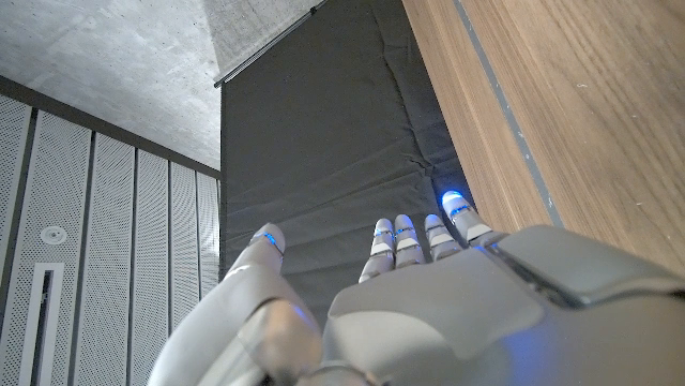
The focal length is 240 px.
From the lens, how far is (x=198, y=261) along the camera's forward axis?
1.561 meters

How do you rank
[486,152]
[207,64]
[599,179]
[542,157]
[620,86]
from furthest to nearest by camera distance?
1. [207,64]
2. [486,152]
3. [542,157]
4. [599,179]
5. [620,86]

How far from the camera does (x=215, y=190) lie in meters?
1.865

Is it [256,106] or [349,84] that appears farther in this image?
[256,106]

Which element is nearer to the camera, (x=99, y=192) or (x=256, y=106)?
(x=256, y=106)

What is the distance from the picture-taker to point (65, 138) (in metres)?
1.098

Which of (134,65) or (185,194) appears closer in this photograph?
(134,65)

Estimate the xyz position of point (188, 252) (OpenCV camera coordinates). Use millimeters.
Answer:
(-986, 278, 1512)

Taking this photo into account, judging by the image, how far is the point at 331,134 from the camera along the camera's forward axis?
2.667 ft

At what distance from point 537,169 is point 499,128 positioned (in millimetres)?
81

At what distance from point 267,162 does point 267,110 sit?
0.220m

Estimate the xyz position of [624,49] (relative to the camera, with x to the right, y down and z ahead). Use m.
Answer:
(0.159, -0.081, 0.135)

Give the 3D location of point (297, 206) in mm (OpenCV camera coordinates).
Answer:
(-159, 5, 810)

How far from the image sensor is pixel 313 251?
29.54 inches

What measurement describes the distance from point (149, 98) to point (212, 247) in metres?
0.917

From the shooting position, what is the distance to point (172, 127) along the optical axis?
1.421 m

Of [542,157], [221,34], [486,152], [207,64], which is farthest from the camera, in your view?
[207,64]

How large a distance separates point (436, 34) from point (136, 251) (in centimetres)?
156.9

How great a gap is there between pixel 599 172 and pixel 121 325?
1.610m

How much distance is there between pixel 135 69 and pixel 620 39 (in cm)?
152.0

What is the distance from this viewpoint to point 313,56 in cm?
93.1

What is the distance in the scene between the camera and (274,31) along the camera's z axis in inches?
41.13

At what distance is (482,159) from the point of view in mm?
390
